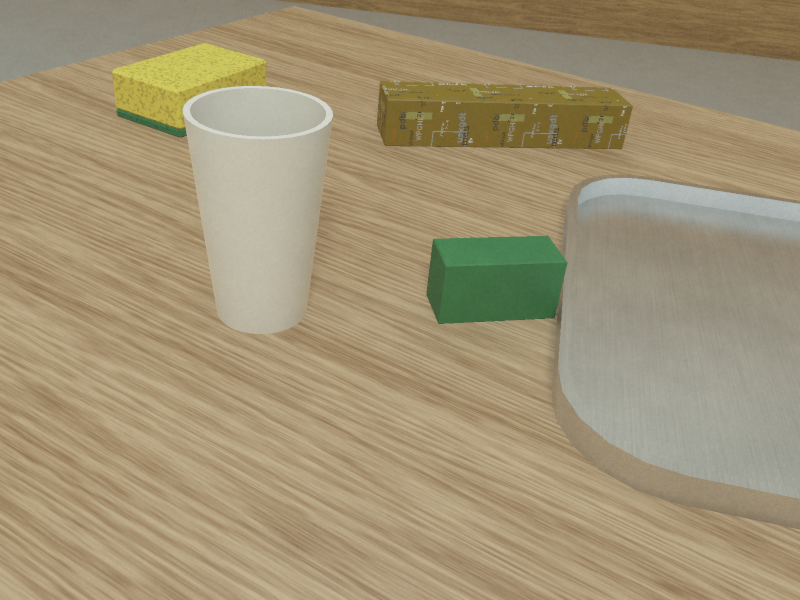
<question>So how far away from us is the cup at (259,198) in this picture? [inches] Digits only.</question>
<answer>13.6</answer>
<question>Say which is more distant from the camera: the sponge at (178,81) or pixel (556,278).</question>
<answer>sponge at (178,81)</answer>
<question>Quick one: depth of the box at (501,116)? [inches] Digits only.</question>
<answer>24.0</answer>
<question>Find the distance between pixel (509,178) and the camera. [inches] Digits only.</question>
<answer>22.7</answer>
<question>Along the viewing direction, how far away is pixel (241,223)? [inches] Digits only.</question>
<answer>13.9</answer>
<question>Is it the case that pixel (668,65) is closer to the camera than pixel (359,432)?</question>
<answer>Nope.</answer>
